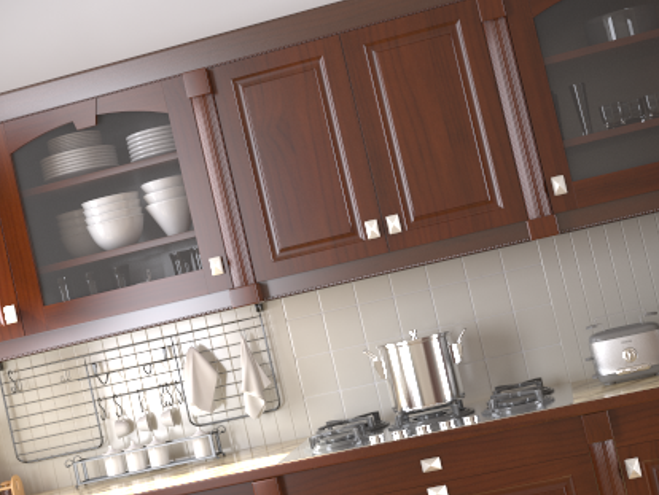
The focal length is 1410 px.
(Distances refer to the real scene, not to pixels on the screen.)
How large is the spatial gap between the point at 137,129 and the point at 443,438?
1243mm

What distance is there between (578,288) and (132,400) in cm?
145

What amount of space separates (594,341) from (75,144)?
159cm

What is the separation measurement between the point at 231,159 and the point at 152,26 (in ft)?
2.47

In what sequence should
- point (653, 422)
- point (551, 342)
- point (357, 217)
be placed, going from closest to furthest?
point (653, 422) < point (357, 217) < point (551, 342)

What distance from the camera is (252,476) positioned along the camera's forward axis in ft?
12.6

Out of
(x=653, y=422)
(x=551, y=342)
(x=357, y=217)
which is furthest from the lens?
(x=551, y=342)

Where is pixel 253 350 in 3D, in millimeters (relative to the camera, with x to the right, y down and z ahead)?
(-242, 329, 4469)

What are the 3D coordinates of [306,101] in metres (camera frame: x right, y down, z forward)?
(-0.07, -0.41, 3.98)

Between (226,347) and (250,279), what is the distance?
22.0 inches

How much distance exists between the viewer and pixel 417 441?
377 cm

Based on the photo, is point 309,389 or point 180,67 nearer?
point 180,67

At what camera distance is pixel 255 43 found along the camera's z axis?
4014 millimetres

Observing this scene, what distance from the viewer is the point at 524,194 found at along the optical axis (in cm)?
387

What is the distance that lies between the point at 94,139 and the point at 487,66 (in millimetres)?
1148

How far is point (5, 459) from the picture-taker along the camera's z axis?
4598 mm

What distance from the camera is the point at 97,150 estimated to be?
160 inches

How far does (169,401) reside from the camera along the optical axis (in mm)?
4467

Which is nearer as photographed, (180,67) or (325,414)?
(180,67)

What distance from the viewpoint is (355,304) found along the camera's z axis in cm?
442

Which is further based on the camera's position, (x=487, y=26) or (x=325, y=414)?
(x=325, y=414)

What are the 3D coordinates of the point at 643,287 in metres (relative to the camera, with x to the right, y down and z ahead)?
(0.94, 0.12, 4.28)

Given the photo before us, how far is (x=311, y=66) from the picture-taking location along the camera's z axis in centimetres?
398
